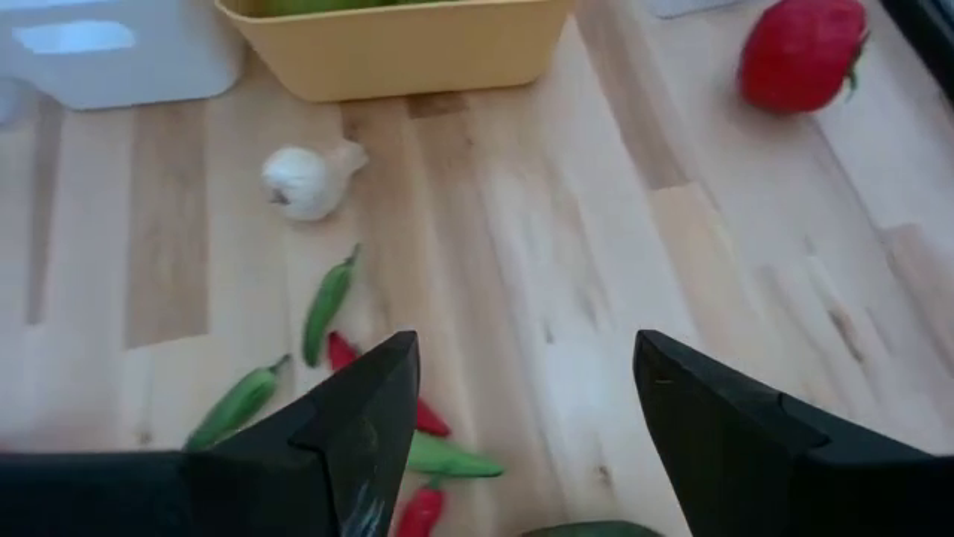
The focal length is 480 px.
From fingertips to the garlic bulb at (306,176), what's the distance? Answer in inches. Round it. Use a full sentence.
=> The garlic bulb at (306,176) is located 8in from the end effector's fingertips.
